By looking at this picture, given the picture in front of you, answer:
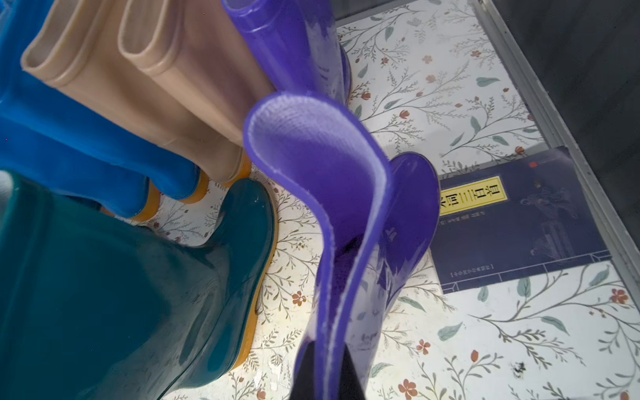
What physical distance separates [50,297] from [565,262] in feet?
1.469

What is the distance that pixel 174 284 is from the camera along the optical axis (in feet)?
0.767

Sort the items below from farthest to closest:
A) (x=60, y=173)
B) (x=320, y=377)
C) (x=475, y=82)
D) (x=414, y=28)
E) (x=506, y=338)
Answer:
(x=414, y=28)
(x=475, y=82)
(x=60, y=173)
(x=506, y=338)
(x=320, y=377)

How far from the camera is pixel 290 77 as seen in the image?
0.220 meters

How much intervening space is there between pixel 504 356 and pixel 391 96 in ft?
1.205

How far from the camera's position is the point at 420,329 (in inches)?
12.32

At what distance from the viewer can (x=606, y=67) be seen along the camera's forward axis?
0.314m

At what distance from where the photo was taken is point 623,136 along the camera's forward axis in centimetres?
31.3

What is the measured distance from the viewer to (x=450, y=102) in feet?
1.343

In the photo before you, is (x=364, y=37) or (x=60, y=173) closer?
(x=60, y=173)

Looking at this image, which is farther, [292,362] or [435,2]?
[435,2]

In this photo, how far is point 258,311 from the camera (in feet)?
1.229

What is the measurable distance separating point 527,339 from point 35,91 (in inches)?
20.72

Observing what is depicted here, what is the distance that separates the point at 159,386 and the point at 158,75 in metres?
0.230

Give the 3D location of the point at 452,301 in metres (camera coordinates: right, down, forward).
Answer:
(0.160, 0.114, 0.315)

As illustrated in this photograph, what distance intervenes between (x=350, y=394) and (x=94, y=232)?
190 mm

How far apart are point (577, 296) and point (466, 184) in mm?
163

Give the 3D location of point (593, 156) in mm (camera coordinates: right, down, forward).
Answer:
(383, -57, 359)

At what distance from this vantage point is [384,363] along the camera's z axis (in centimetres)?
31.2

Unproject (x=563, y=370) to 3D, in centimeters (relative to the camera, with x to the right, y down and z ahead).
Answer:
(25.5, 16.7, 26.7)

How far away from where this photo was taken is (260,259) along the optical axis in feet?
1.189

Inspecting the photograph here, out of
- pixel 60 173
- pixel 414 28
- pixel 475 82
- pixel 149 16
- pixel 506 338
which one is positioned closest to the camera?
pixel 149 16
